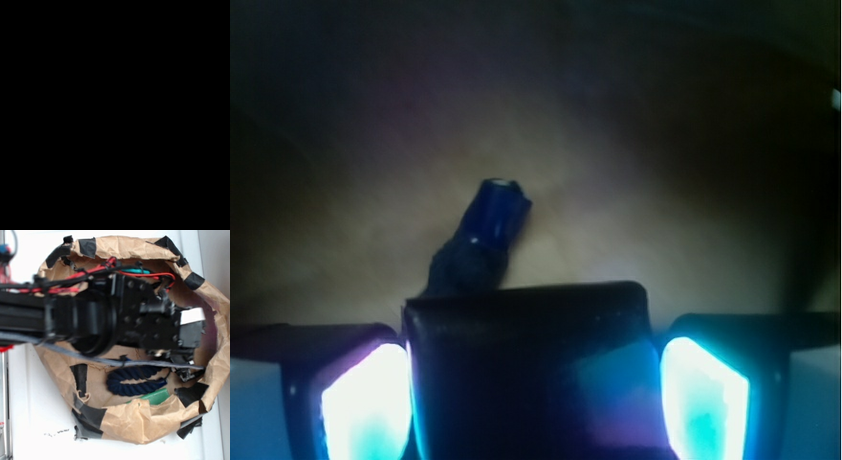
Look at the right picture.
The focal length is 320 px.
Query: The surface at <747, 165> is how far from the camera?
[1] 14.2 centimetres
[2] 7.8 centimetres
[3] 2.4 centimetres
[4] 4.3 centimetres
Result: [2] 7.8 centimetres
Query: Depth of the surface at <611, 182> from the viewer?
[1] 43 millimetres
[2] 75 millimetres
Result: [2] 75 millimetres
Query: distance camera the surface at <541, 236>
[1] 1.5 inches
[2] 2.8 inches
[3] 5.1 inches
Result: [2] 2.8 inches
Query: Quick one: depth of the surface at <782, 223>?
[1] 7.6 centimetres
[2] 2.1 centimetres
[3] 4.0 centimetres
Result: [1] 7.6 centimetres
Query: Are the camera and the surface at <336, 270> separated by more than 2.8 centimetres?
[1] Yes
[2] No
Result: [1] Yes
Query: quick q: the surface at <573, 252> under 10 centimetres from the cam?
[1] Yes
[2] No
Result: [1] Yes
